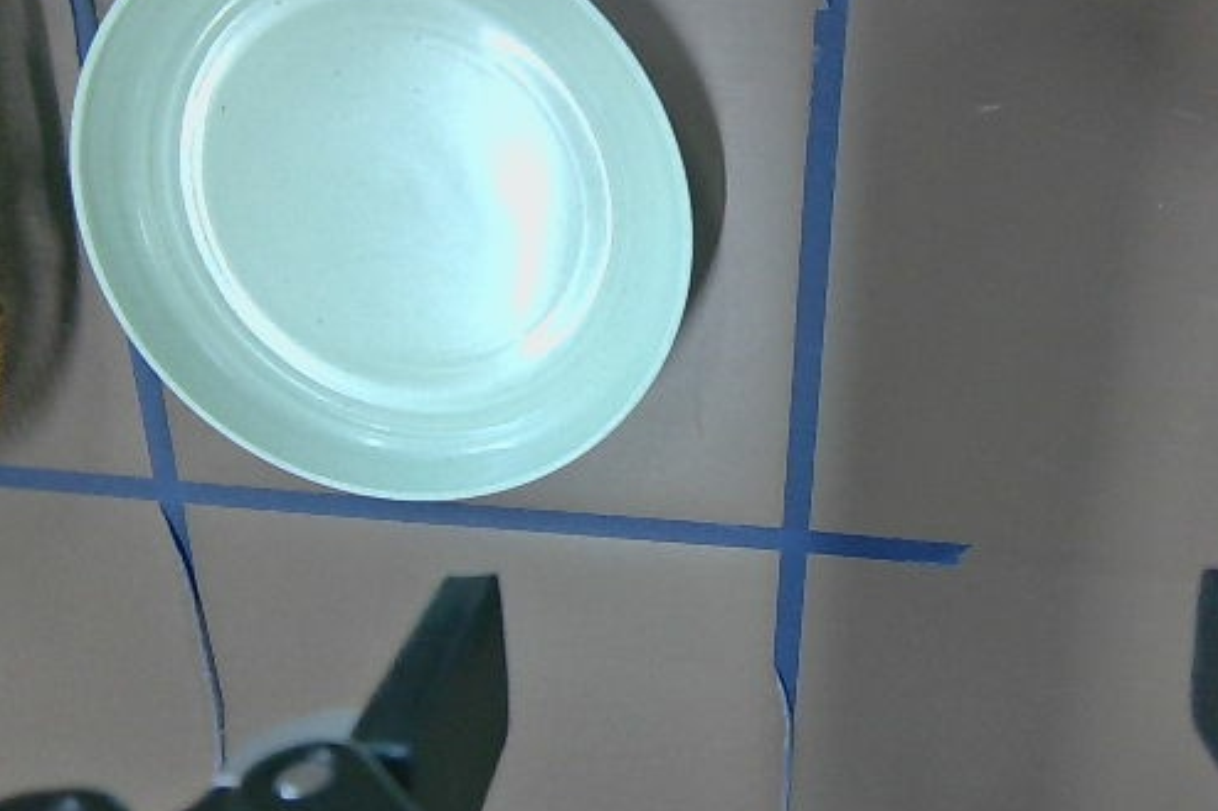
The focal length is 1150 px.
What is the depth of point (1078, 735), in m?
0.449
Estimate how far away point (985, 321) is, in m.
0.385
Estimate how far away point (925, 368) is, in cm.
39.3
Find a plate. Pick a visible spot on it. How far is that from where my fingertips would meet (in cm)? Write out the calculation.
Where the fingertips would meet: pixel (846, 599), depth ~ 15.9 cm
Plate: pixel (380, 191), depth ~ 37.8 cm
Forward = object depth - fingertip depth = 37.8 - 15.9 = 21.9 cm
Right of the fingertips ~ -13.7 cm
Down from the fingertips ~ -8.1 cm
Straight-line distance = sqrt(forward**2 + right**2 + down**2) = sqrt(21.9**2 + (-13.7)**2 + (-8.1)**2) = 27.1 cm
